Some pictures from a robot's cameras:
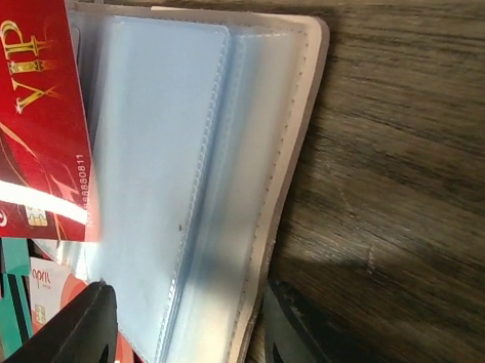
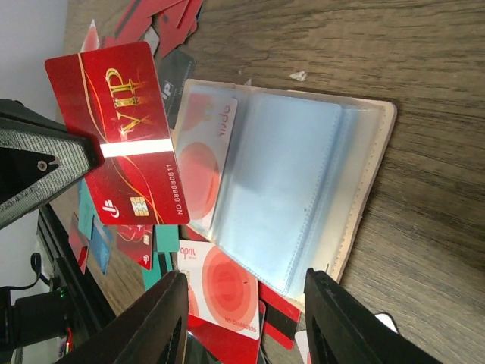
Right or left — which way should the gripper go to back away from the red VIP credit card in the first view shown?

right

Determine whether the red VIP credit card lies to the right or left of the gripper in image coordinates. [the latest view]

left

